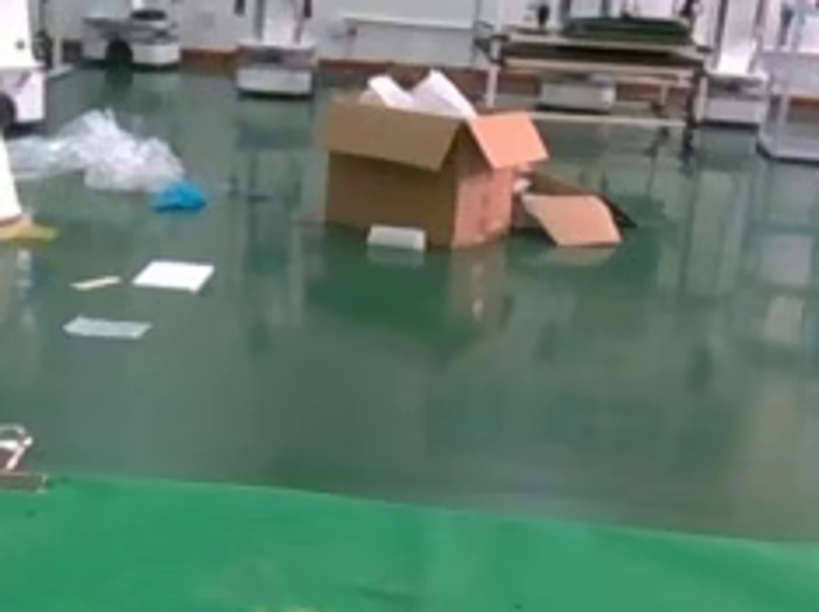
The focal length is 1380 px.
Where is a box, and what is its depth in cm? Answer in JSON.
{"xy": [435, 176], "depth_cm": 407.9}
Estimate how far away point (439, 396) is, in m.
3.103
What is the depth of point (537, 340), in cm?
347.4
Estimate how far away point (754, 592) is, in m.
0.682
